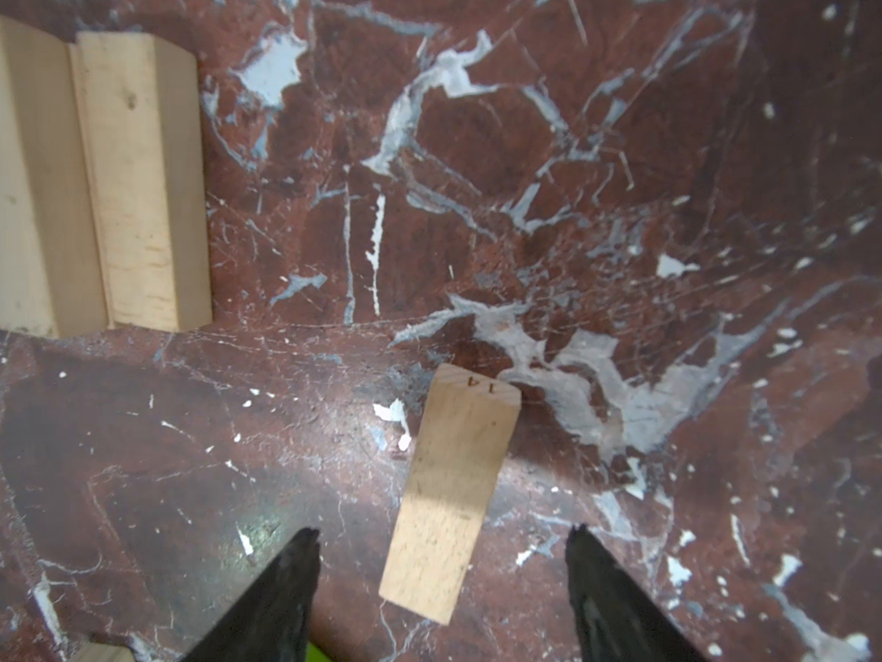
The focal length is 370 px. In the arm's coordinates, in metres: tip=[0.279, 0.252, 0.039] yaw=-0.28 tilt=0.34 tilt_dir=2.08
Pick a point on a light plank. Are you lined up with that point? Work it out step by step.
Light plank: pixel (134, 74)
Going straight down, the gripper lands at: (447, 503)
Gap right in the picture ≈ -0.083 m
Gap up in the picture ≈ 0.110 m
Picture right, in the arm's axes = (cos(yaw), sin(yaw)) = (cos(-0.28), sin(-0.28)) = (0.961, -0.276)
Picture up, in the arm's axes = (-sin(yaw), cos(yaw)) = (0.276, 0.961)
Move = gap right × picture right + gap up × picture up = -0.083 × (0.961, -0.276) + 0.110 × (0.276, 0.961) = (-0.049, 0.129) m
New position = tip + move = (0.279, 0.252) + (-0.049, 0.129) = (0.230, 0.381) m
Length of the move = √((-0.049)² + 0.129²) = 0.138 m
Lined up (within 0.02 m)? 0.138 ≥ 0.02, so no
